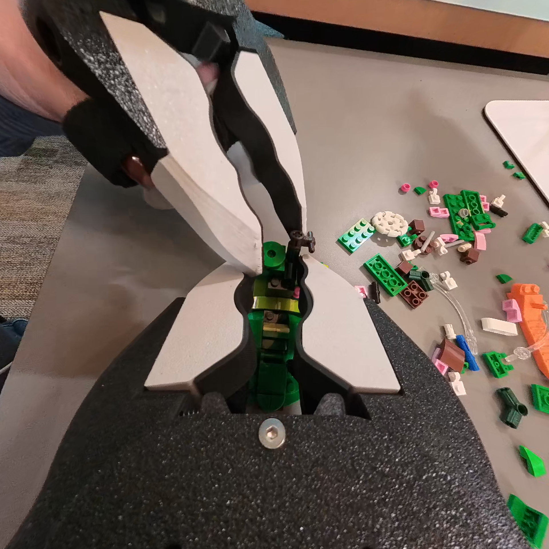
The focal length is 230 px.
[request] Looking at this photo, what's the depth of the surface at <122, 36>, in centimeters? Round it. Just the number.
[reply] 7
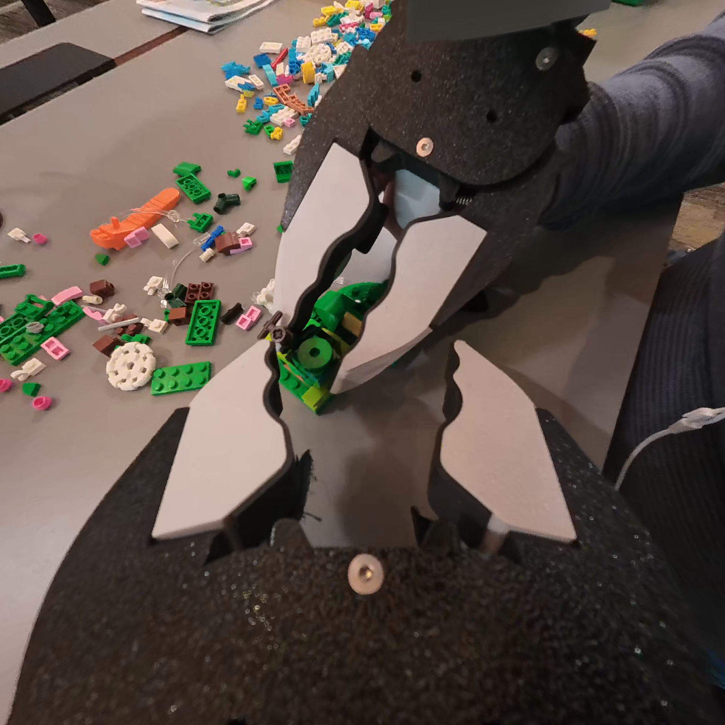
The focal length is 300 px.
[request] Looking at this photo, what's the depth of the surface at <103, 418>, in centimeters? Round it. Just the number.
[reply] 17
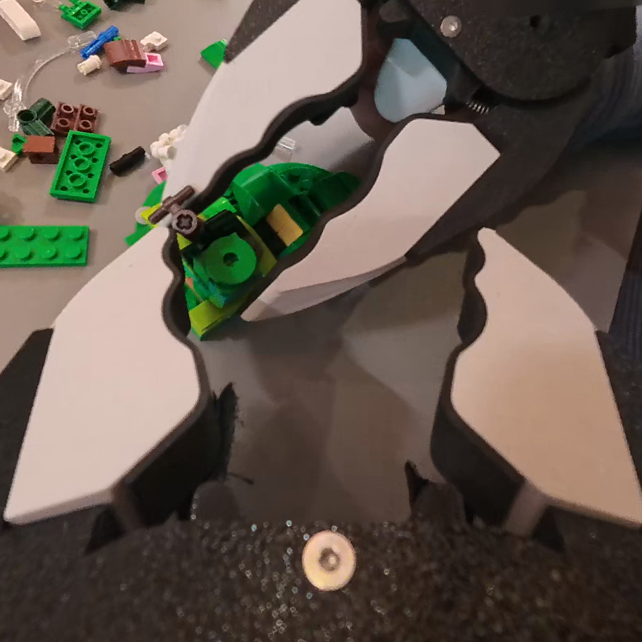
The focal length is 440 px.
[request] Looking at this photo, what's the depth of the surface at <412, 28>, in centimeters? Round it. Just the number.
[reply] 12
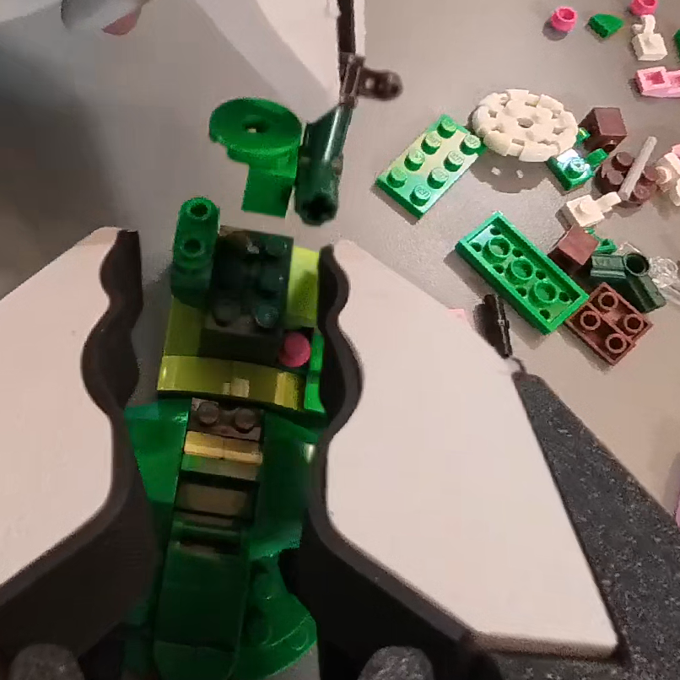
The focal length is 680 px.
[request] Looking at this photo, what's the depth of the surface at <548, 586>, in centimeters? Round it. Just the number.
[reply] 7
